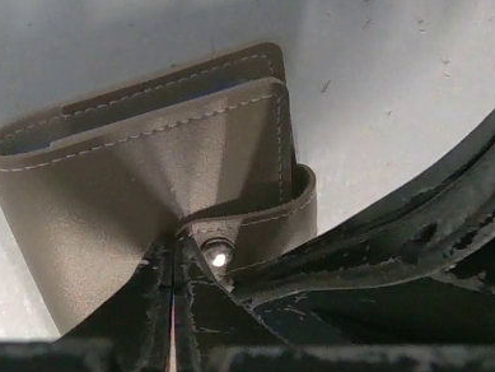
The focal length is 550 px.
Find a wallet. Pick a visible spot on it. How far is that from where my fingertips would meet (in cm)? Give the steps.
Where the fingertips would meet: at (174, 253), depth ~ 14.9 cm
Wallet: at (144, 162), depth ~ 13.2 cm
Ahead = object depth - fingertip depth = 13.2 - 14.9 = -1.7 cm
Right of the fingertips ~ -0.7 cm
Down from the fingertips ~ -2.4 cm
Total distance = sqrt(ahead**2 + right**2 + down**2) = sqrt((-1.7)**2 + (-0.7)**2 + (-2.4)**2) = 3.0 cm
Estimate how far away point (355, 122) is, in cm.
16.5
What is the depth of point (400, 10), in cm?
14.9
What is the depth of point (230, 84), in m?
0.139
